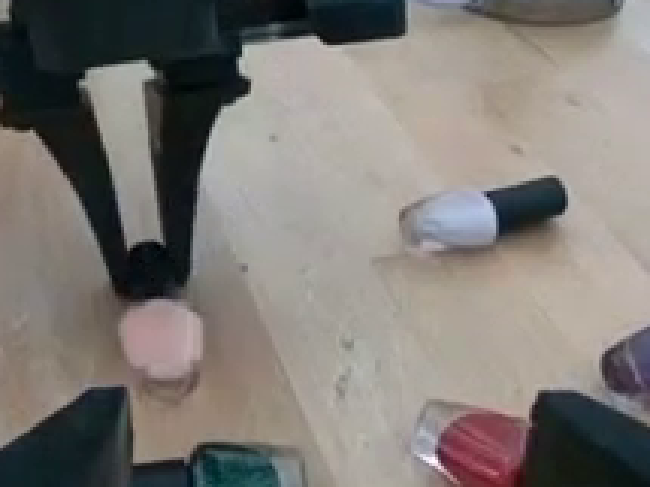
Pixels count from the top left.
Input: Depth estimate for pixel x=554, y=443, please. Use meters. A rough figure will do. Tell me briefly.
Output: The estimated depth of pixel x=554, y=443 from the camera is 0.10 meters.
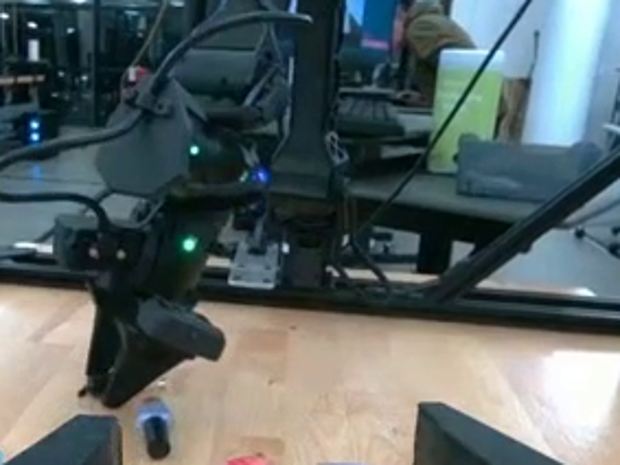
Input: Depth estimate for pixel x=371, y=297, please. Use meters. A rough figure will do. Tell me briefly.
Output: The estimated depth of pixel x=371, y=297 from the camera is 0.76 meters.
